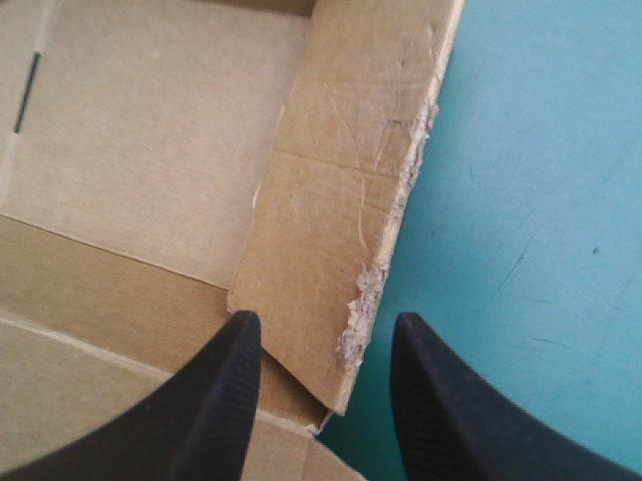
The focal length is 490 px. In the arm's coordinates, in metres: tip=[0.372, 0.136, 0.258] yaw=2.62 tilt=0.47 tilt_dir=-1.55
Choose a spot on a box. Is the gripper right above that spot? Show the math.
Box: pixel (213, 157)
Going straight down, the gripper lands at: (396, 283)
Offset right in the picture ≈ -0.120 m
Offset up in the picture ≈ 0.076 m
Picture right, in the arm's axes = (cos(yaw), sin(yaw)) = (cos(2.62), sin(2.62)) = (-0.867, 0.498)
Picture up, in the arm's axes = (-sin(yaw), cos(yaw)) = (-0.498, -0.867)
Move = offset right × picture right + offset up × picture up = -0.120 × (-0.867, 0.498) + 0.076 × (-0.498, -0.867) = (0.066, -0.126) m
Target = tip + move = (0.372, 0.136) + (0.066, -0.126) = (0.438, 0.010) m
Length of the move = √(0.066² + (-0.126)²) = 0.142 m
Lined up (within 0.02 m)? 0.142 ≥ 0.02, so no
